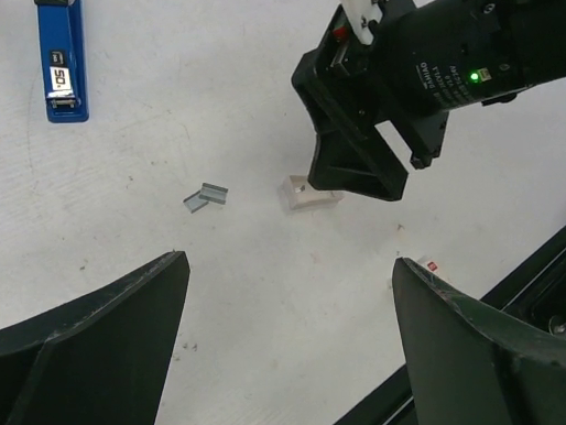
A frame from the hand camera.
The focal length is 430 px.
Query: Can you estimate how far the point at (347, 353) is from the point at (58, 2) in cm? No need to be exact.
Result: 38 cm.
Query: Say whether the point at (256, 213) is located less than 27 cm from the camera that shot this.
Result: No.
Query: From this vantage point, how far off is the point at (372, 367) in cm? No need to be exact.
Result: 38 cm.
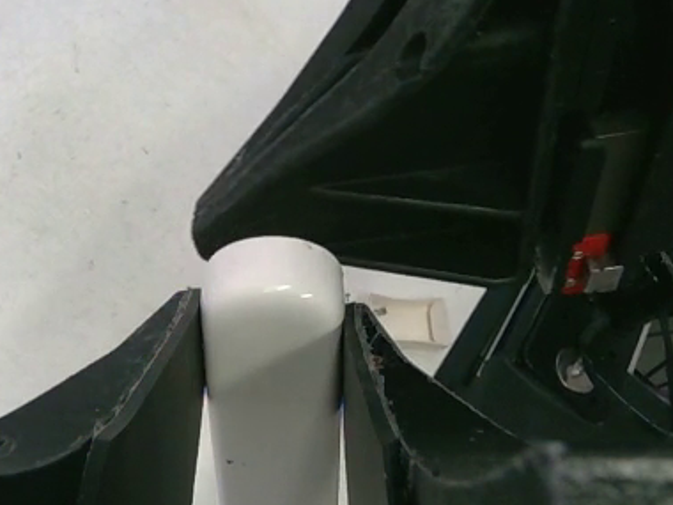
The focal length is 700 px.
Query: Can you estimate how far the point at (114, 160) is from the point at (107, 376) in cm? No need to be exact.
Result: 33 cm.
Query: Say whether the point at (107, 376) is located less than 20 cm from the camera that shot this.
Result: Yes.
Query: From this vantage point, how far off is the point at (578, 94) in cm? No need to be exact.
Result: 12 cm.
